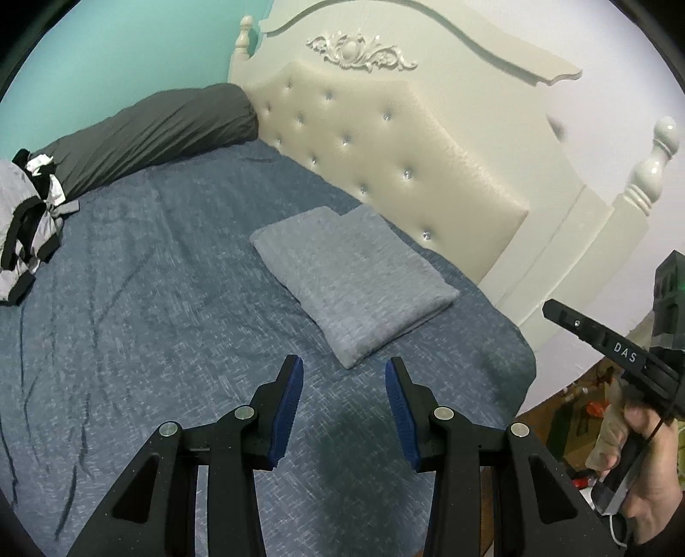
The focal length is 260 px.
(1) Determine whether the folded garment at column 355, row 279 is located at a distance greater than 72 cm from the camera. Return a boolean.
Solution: False
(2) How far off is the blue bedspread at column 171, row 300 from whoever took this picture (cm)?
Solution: 36.3 cm.
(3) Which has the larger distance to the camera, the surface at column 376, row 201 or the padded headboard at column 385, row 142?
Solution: The surface at column 376, row 201.
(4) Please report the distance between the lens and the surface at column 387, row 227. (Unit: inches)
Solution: 19.6 in.
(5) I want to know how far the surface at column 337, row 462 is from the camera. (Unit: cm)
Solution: 25.9 cm.
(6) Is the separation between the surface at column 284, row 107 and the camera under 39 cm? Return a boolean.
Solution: False
